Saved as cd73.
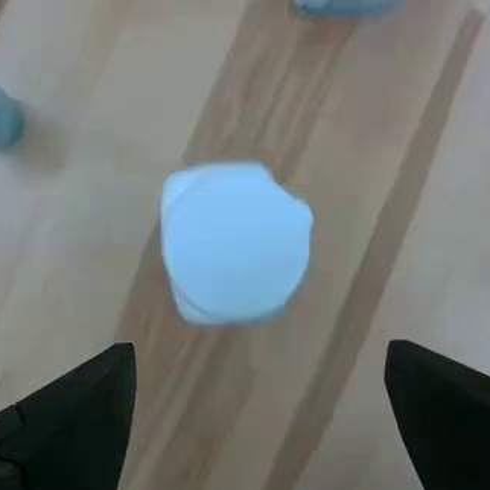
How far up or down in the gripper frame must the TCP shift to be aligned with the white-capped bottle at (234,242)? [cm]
Up 2.1 cm
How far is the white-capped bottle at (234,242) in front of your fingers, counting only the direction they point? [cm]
About 2.6 cm
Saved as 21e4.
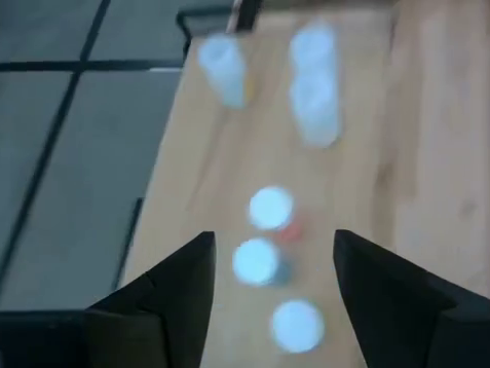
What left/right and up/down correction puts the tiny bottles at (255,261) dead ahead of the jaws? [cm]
Left 0.4 cm, down 4.9 cm
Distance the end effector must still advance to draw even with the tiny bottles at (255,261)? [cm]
About 6.8 cm
